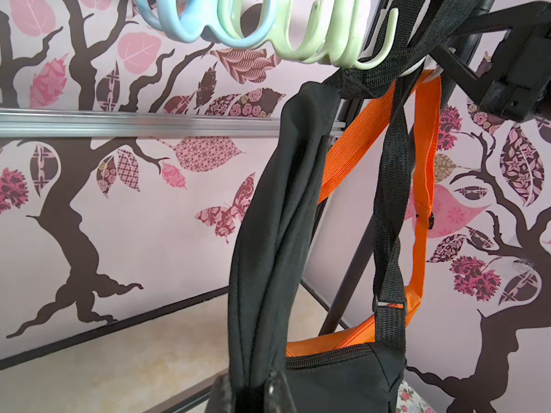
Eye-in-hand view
Depth comparison between the point at column 549, row 150 and the point at column 42, row 45: which is farther? Format: JSON Answer: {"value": "point at column 549, row 150"}
what is distance of the point at column 159, row 406 to the camera
Answer in inches. Format: JSON Answer: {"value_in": 20.7}
is the point at column 87, row 177 behind the point at column 456, row 124 depth-wise
Format: JSON Answer: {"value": false}
I want to know how far the point at column 138, row 157 is from the point at column 87, row 177. Answer in inches. Format: JSON Answer: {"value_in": 3.6}
From where this photo was taken, how far away is the point at column 474, row 378? Answer in inches. Format: JSON Answer: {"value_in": 27.4}
Estimate, in the real 3D scene, the distance from the point at column 456, row 124 to the point at column 474, row 378. Answer in inches. Format: JSON Answer: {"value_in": 19.6}
Looking at this photo, what's the depth of the point at column 138, row 157? Answer in inches. Format: JSON Answer: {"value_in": 21.6}
